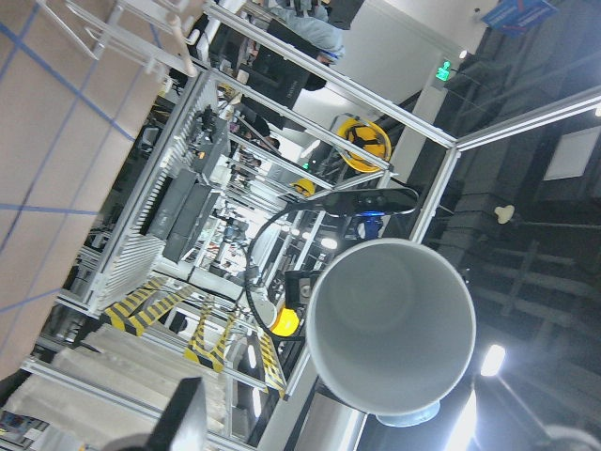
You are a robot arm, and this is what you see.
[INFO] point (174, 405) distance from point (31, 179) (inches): 27.2
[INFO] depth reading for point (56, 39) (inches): 22.7
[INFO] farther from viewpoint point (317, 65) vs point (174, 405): point (317, 65)
